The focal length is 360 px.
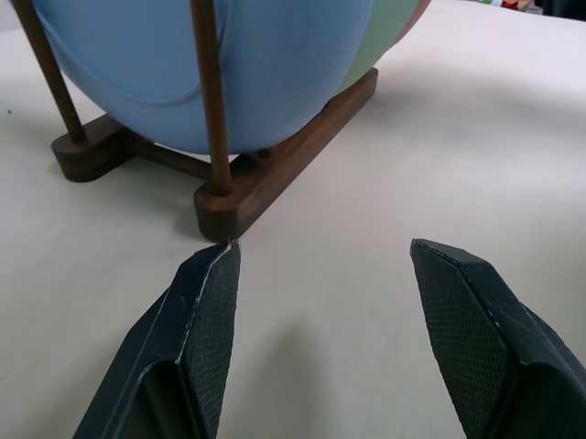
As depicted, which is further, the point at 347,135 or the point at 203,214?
the point at 347,135

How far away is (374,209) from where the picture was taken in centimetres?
19.9

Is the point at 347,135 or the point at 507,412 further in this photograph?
the point at 347,135

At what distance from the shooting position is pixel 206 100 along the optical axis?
0.133 meters

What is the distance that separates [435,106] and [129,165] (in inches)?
9.52

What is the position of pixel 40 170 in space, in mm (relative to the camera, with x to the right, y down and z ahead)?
(-146, -29, 207)

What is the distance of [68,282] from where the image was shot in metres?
0.149

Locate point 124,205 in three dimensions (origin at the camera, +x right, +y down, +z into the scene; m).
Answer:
(-0.088, -0.008, 0.188)

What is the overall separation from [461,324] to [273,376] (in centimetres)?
7.3

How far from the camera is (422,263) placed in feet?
0.318

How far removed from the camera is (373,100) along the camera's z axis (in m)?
0.302

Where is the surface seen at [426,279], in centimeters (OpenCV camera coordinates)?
(3.5, 1.5, 9.4)

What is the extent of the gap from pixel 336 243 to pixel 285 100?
7.4 cm

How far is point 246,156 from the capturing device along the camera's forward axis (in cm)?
18.8

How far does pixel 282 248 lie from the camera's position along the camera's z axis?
6.86 inches

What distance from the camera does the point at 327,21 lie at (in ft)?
0.378

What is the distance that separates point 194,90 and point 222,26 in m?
0.031

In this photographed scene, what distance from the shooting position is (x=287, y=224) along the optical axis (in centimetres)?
18.7

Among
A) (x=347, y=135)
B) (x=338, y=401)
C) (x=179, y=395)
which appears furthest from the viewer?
(x=347, y=135)

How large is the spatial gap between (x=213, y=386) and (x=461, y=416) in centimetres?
5.1

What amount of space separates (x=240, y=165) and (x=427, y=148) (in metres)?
0.141

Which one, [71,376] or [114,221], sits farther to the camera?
[114,221]

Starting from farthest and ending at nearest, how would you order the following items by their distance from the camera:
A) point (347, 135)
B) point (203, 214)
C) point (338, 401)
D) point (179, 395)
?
point (347, 135)
point (203, 214)
point (338, 401)
point (179, 395)
